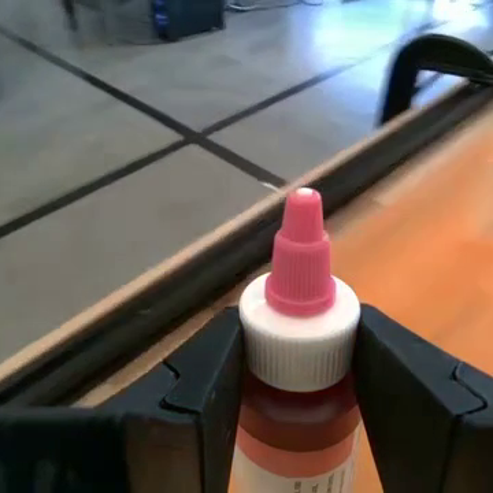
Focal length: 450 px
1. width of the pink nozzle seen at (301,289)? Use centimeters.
1.1 cm
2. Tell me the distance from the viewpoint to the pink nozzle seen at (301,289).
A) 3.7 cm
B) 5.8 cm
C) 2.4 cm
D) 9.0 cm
D)
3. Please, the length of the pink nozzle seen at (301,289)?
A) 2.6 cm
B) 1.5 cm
A)
